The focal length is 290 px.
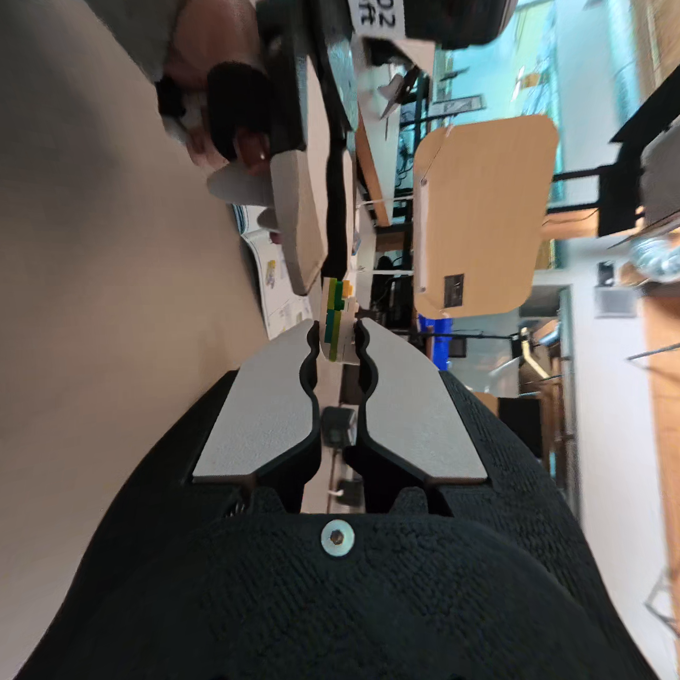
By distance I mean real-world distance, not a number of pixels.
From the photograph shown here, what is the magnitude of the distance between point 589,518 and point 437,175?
420.9cm

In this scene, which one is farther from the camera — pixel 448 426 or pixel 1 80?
pixel 1 80

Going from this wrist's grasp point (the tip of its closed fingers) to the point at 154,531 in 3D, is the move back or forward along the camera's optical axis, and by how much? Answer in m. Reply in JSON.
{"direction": "back", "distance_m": 0.090}

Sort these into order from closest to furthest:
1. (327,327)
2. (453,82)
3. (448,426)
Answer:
(448,426), (327,327), (453,82)

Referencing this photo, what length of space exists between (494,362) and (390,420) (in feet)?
13.860

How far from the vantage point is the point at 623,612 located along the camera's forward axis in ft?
9.282

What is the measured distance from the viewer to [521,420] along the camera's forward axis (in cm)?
150.2

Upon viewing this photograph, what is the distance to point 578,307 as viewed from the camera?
349.8 centimetres

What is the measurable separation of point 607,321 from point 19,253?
462.5 cm

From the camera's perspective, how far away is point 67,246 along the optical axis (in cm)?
16.6

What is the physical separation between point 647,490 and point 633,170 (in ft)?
12.826

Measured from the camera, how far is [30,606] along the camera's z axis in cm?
15.7

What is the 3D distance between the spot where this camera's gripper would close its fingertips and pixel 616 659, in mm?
124

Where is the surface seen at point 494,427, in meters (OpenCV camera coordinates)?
(0.040, 0.023, 0.075)

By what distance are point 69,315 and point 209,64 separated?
155mm

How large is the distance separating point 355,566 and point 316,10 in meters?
0.189

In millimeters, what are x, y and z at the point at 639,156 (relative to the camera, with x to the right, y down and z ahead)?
(691, -424, 659)

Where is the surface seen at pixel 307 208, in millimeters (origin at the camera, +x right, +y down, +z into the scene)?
(-14, -56, 121)

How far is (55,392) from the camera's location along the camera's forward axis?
0.164 metres

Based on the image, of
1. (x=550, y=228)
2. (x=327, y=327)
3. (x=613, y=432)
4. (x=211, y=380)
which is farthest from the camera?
(x=613, y=432)

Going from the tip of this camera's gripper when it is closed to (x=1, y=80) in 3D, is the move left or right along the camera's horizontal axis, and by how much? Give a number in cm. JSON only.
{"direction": "left", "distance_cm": 16.5}

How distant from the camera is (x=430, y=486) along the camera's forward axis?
6.3 cm

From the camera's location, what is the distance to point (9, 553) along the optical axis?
0.487ft

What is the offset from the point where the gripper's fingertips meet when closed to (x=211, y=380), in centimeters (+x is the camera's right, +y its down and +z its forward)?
(-12.4, 4.7, 13.1)

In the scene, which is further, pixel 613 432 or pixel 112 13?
pixel 613 432

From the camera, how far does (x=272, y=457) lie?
6.8cm

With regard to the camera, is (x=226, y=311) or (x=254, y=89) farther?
(x=226, y=311)
